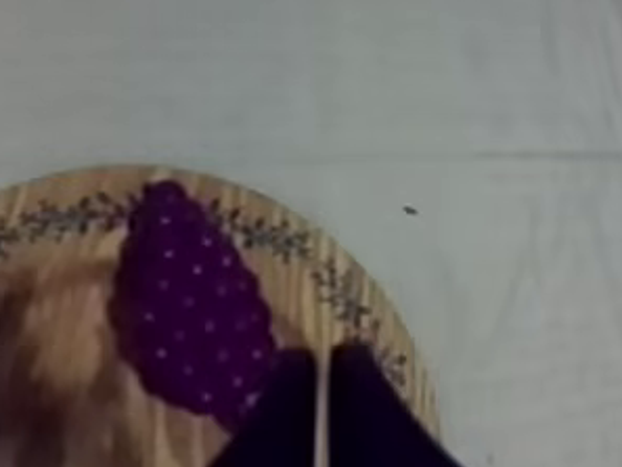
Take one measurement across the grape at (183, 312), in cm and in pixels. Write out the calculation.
True span: about 8.8 cm
Edge pixels: (120, 354), (249, 269)
Apparent span = sqrt((249 - 120)^2 + (354 - 269)^2) = 154 px
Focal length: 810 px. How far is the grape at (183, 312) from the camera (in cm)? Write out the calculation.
Distance from the camera = focal length * true span / apparent span = 810 * 8.8 / 154 = 46.3 cm
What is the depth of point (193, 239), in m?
0.445
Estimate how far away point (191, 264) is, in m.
0.437
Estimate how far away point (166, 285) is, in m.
0.430
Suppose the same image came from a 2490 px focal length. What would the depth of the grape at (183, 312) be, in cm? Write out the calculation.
Distance from the camera = focal length * true span / apparent span = 2490 * 8.8 / 154 = 142.3 cm
